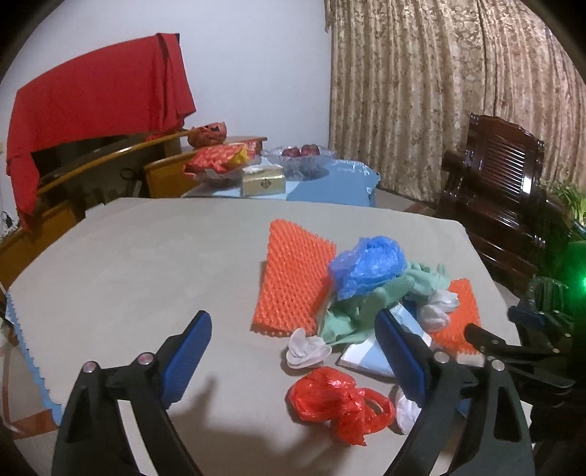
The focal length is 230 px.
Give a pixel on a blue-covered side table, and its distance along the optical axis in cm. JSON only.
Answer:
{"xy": [330, 179], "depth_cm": 72.7}

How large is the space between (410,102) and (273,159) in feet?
5.87

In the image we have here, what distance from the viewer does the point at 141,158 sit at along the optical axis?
111.0cm

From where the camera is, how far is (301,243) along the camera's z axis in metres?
0.30

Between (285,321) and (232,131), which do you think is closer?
(285,321)

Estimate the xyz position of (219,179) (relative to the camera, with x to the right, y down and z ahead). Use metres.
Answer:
(-0.221, -0.210, 0.625)

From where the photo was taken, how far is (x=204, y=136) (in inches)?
46.10

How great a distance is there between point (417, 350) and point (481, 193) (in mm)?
1847

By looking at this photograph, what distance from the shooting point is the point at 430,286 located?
19.8 centimetres

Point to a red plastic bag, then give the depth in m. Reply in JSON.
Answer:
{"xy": [337, 403], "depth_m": 0.141}

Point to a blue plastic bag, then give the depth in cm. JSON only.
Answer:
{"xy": [370, 264], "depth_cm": 20.3}

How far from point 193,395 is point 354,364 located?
0.16 metres

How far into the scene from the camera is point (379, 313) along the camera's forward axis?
0.337 ft

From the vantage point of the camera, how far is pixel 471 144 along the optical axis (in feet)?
3.81

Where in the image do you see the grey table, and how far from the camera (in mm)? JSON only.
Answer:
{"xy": [147, 264], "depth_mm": 354}

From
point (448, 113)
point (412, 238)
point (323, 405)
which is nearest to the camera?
point (323, 405)

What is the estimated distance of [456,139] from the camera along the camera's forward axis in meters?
1.38

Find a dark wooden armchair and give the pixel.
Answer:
(505, 190)

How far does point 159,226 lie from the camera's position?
0.48 metres

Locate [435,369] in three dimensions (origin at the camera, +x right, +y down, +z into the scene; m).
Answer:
(0.052, 0.044, 0.061)

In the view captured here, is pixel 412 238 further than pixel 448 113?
No

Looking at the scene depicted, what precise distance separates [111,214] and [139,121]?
675mm
